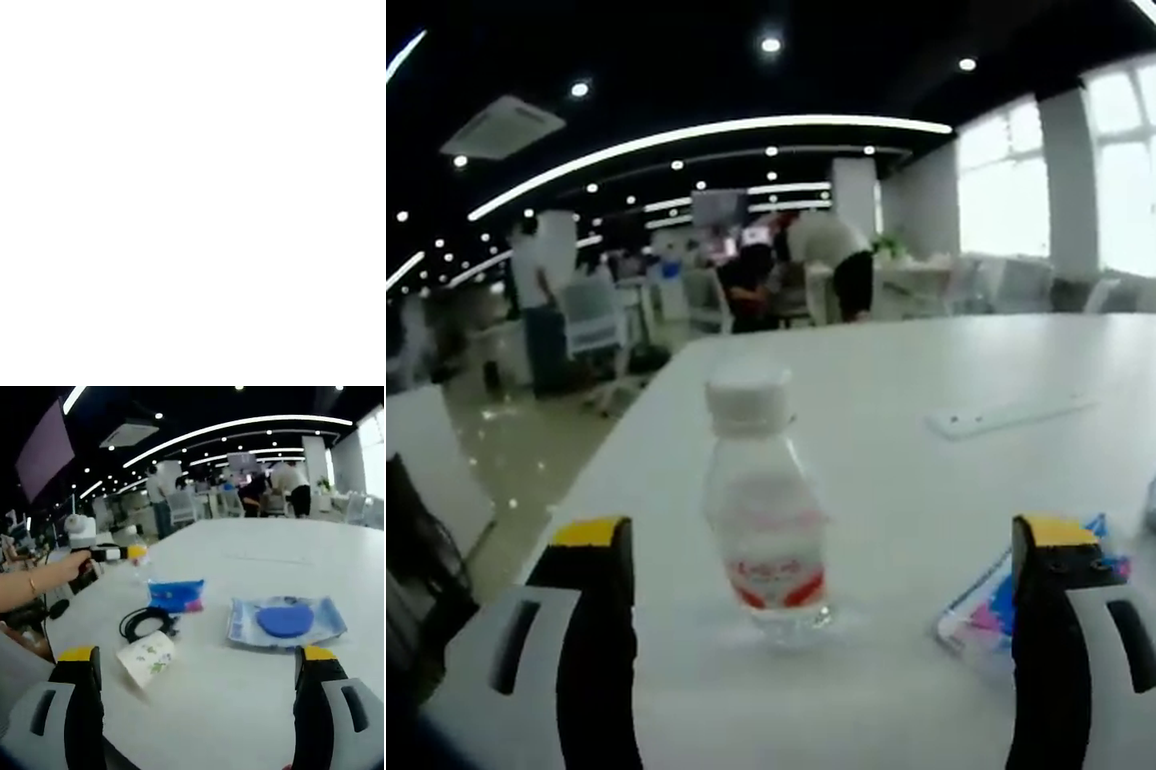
- Depth comparison between the white table at 903,482 and the flat white strip at 1006,417: which is farther? Tell me briefly.
- The flat white strip is the more distant one.
- which one is more distant the blue tissue pack at 1006,590 or point 535,432
Tell me briefly.
- Point 535,432 lies farther out.
- i need the depth for point 580,538
Use centimetres. Tell me briefly.
- 8.3 cm, roughly.
- Determine whether point 851,548 is positioned farther from the camera than point 899,179.
- no
